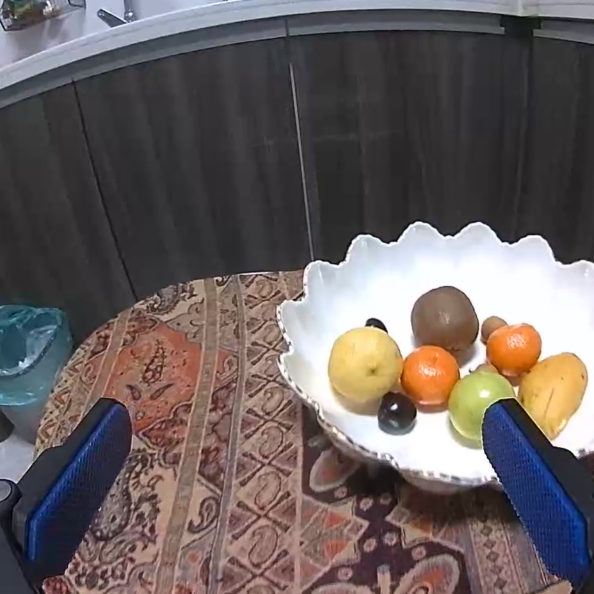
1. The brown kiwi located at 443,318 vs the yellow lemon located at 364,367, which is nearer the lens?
The yellow lemon.
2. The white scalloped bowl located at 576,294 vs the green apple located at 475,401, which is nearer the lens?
The green apple.
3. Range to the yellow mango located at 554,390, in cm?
Roughly 25.7 cm.
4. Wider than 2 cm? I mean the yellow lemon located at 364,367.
Yep.
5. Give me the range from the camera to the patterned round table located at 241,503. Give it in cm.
Roughly 25.6 cm.
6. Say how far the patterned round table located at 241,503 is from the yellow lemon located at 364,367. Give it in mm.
Roughly 124 mm.
